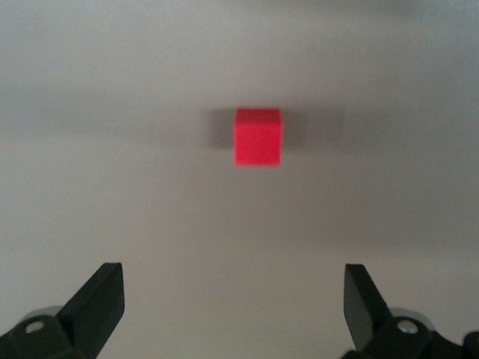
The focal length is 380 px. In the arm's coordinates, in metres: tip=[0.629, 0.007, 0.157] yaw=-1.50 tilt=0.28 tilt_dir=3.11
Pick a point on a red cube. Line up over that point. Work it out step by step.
Red cube: at (258, 132)
Going straight down, the gripper lands at: (248, 166)
Error right in the image ≈ 0.008 m
Error up in the image ≈ 0.028 m
Image right, in the arm's axes = (cos(yaw), sin(yaw)) = (cos(-1.50), sin(-1.50)) = (0.071, -0.997)
Image up, in the arm's axes = (-sin(yaw), cos(yaw)) = (0.997, 0.071)
Move = error right * image right + error up * image up = 0.008 * (0.071, -0.997) + 0.028 * (0.997, 0.071) = (0.028, -0.006) m
New position = tip + move = (0.629, 0.007) + (0.028, -0.006) = (0.657, 0.001) m
Length of the move = sqrt(0.028^2 + (-0.006)^2) = 0.029 m
Lined up already (within 0.02 m)? 0.029 >= 0.02, so no
